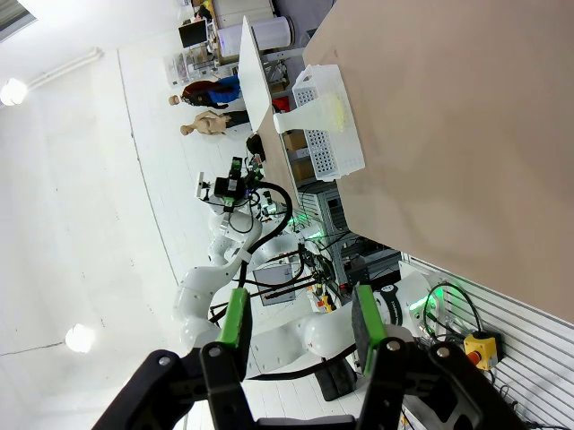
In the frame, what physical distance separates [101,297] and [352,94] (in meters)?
4.241

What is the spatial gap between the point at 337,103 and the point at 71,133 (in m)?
4.229

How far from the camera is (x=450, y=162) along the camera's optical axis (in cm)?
45.8

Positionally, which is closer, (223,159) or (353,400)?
(353,400)

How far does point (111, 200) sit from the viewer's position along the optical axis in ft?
12.354

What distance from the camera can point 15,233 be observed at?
3367 millimetres

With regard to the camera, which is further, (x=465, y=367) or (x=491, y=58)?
(x=491, y=58)

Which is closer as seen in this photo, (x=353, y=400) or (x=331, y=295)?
(x=331, y=295)

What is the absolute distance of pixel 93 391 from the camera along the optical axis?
3279 mm

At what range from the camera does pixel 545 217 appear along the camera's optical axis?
30.0cm

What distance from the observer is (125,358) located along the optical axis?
151.81 inches

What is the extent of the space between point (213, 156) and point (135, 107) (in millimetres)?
1256

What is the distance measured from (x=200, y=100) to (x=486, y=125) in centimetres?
351.9

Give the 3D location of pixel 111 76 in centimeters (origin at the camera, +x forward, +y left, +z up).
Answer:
(365.8, 240.2, 195.0)

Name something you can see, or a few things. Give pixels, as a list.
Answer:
- flask (301, 115)

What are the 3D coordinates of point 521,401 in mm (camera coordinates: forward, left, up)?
(526, -534, -417)

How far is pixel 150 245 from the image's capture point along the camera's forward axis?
392.3 centimetres

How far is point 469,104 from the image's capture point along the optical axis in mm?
376
